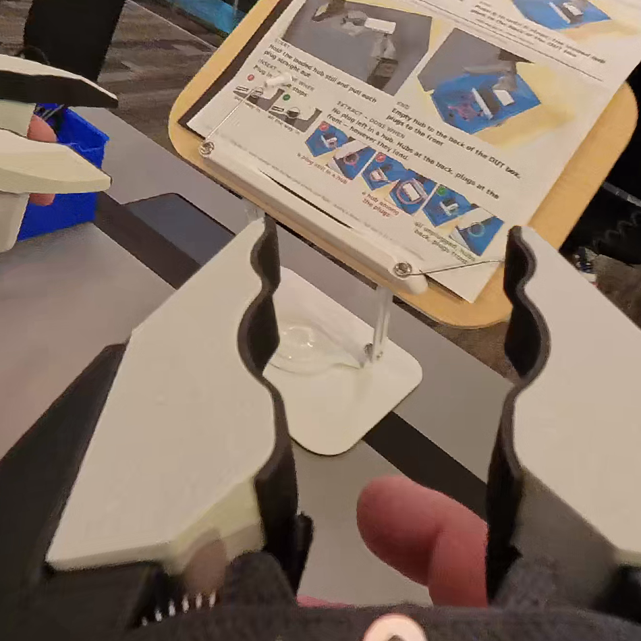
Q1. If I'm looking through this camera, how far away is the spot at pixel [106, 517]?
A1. 7.1 cm

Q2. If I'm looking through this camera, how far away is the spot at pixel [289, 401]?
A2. 49.1 cm

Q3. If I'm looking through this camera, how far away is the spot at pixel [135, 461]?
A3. 7.7 cm

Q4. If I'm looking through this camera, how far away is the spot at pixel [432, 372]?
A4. 55.8 cm

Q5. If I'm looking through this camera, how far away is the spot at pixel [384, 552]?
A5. 12.6 cm

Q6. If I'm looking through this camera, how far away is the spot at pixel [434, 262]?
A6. 37.0 cm

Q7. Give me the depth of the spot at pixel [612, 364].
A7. 8.3 cm

